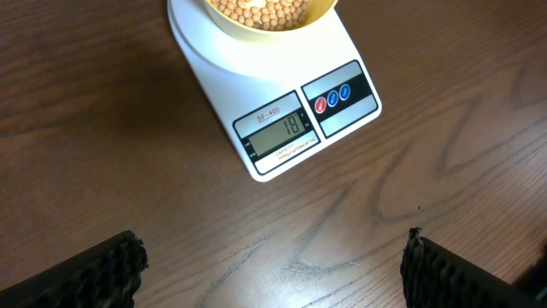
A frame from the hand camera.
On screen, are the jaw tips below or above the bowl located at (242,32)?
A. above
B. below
B

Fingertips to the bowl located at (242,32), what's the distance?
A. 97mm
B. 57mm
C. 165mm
C

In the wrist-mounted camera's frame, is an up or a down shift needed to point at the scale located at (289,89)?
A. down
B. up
B

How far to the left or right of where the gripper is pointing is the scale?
12mm to the right

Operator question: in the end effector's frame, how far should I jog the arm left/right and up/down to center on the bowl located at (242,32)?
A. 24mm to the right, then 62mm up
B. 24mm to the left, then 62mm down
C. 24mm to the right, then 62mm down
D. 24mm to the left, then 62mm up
D

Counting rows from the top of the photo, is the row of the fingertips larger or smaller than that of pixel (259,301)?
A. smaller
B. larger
A

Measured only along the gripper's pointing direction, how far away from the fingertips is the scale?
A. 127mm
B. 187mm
B

